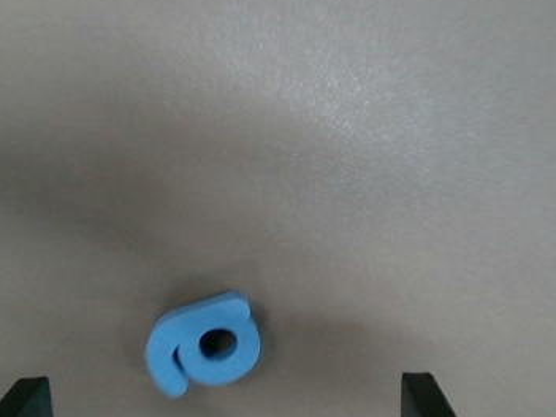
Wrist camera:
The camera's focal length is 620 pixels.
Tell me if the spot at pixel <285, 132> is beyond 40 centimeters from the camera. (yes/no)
No
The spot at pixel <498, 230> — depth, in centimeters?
About 18.2 centimeters
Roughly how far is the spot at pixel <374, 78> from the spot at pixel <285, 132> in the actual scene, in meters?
About 0.030 meters
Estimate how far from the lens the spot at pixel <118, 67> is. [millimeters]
About 168 millimeters
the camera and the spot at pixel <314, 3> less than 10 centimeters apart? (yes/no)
No
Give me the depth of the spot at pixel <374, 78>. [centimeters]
About 17.4 centimeters
